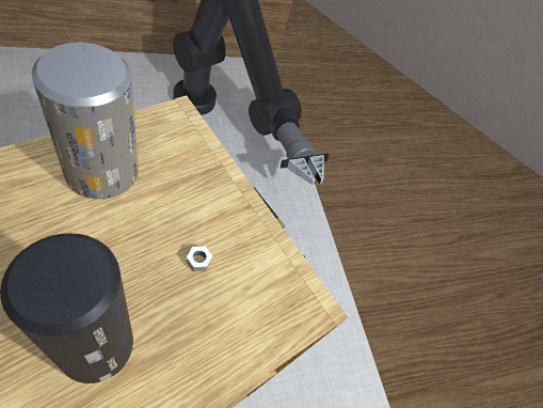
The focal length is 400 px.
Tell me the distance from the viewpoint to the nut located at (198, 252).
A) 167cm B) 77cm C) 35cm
C)

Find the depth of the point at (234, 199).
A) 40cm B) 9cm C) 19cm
A)

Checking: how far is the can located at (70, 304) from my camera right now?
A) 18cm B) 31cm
A)

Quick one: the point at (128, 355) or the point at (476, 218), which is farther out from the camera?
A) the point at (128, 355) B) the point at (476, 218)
B)

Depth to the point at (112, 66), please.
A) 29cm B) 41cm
A)

